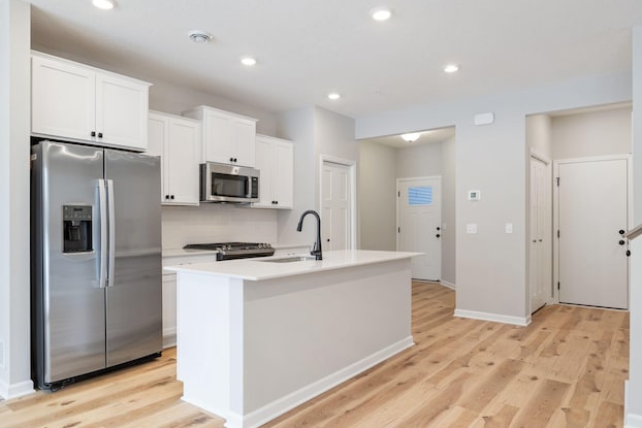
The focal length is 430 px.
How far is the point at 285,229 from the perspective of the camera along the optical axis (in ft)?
18.7

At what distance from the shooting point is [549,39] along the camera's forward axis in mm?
3473

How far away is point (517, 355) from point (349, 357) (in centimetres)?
161

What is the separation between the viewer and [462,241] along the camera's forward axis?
5.24m

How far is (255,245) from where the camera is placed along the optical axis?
4.70 m

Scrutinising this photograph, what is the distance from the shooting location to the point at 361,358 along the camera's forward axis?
3.31 metres

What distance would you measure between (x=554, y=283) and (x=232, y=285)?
5.22m

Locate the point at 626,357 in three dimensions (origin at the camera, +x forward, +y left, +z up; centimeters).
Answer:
(369, -261, -123)

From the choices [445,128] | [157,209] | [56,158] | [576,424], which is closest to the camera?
[576,424]

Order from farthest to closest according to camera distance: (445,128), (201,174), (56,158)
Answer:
(445,128)
(201,174)
(56,158)

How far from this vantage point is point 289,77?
4399 mm

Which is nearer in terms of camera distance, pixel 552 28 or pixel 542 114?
pixel 552 28

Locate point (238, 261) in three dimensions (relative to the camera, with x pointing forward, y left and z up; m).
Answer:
(3.12, 0.59, -0.34)

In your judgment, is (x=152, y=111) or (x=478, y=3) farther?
(x=152, y=111)

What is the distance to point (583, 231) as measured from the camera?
5826 mm

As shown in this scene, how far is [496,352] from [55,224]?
3.66 meters

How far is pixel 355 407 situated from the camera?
2.68m

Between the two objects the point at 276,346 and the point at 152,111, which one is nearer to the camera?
the point at 276,346

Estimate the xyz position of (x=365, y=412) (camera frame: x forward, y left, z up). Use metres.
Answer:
(2.62, -0.27, -1.20)

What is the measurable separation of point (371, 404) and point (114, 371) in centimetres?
199

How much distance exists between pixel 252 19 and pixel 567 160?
15.8ft

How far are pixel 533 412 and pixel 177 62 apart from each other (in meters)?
3.91

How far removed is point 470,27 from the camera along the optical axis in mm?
3249
